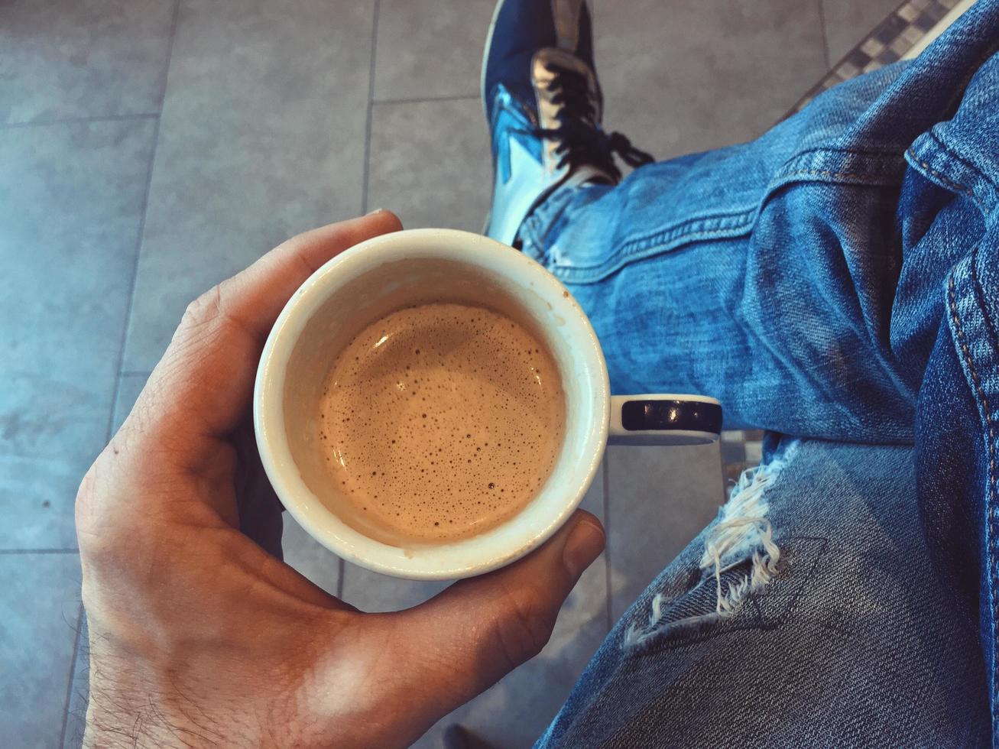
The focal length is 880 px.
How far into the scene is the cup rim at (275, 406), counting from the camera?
Approximately 0.200 meters.

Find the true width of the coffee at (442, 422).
roughly 0.063 meters

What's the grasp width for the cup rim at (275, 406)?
0.081 meters

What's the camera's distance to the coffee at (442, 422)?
The camera is 0.237 meters from the coffee at (442, 422).

